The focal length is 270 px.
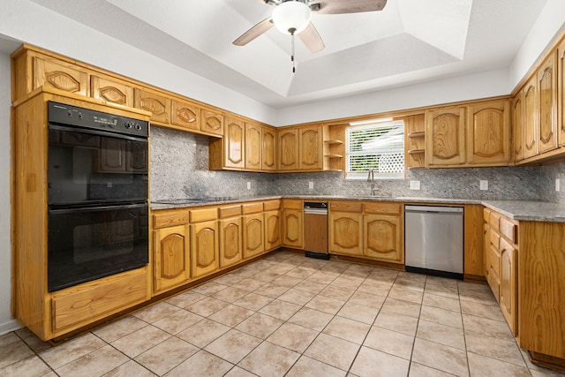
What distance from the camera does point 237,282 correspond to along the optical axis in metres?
3.14

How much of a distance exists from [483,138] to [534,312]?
2329 mm

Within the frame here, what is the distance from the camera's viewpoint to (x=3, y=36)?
6.33 ft

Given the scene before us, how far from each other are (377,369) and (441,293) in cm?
154

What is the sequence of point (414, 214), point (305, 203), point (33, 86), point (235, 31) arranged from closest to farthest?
point (33, 86) → point (235, 31) → point (414, 214) → point (305, 203)

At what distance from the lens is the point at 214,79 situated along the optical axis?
3.58 metres

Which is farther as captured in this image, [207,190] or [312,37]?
[207,190]

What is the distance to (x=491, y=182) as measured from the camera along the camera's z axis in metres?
3.51

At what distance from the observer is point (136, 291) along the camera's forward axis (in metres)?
2.34

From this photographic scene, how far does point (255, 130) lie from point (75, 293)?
10.6ft

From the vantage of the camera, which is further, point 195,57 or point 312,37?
point 195,57

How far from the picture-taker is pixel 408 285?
2996 mm

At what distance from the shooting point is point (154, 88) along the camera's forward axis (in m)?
2.93

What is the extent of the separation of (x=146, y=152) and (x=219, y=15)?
1471mm

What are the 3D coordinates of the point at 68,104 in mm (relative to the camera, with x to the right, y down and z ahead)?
(-1519, -595, 1935)

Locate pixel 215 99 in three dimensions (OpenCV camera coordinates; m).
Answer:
(-0.90, -1.21, 3.70)

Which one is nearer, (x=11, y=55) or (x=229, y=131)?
(x=11, y=55)

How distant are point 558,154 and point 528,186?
5.19 feet

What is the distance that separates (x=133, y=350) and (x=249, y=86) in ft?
10.8

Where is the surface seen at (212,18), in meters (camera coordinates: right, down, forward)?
(-0.67, -1.61, 2.60)

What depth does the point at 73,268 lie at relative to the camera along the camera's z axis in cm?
195

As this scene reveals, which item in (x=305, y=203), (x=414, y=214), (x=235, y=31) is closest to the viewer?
(x=235, y=31)

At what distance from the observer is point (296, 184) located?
5055 mm
